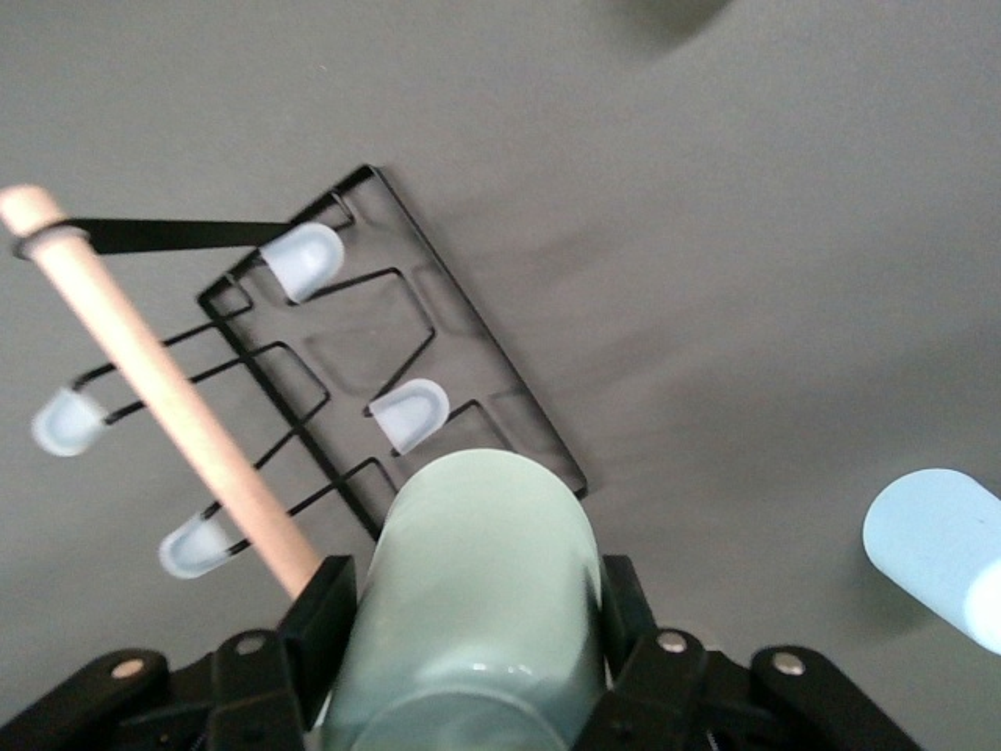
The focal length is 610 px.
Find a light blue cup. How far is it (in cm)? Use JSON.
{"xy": [940, 556], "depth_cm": 30.8}
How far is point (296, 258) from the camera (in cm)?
19.8
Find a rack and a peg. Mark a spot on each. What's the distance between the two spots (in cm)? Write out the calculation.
Rack: pixel (471, 363), depth: about 36.0 cm
Peg: pixel (409, 413), depth: about 20.8 cm
Difference across the image: about 2.4 cm
Depth difference = 36.0 - 20.8 = 15.2 cm
Straight-line distance = sqrt(difference across the image^2 + depth difference^2) = sqrt(2.4^2 + 15.2^2) = 15.4 cm
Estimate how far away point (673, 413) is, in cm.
36.0
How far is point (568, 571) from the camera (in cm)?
15.9
